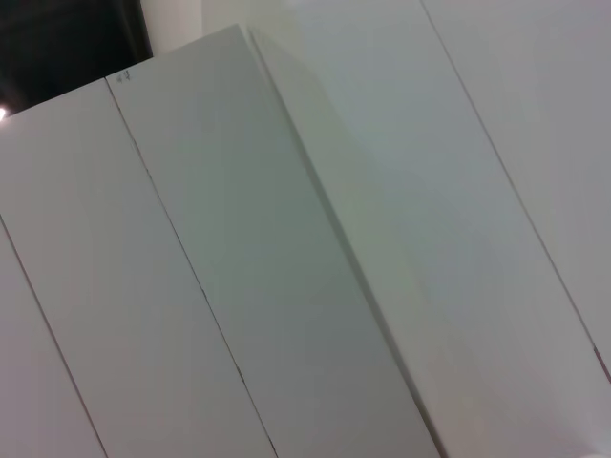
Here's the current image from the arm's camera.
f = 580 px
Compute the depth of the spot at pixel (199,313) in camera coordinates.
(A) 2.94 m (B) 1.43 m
B
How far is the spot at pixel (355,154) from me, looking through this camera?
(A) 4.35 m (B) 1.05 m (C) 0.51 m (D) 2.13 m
B
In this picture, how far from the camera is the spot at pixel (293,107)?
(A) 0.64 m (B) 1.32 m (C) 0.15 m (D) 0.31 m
B
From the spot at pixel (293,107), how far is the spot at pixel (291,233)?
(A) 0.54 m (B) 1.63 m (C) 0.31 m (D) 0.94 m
C
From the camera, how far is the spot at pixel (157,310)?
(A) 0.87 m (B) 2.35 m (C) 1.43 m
C
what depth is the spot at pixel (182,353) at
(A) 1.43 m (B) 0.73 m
A
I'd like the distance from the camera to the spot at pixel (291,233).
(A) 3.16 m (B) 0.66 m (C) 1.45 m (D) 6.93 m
C
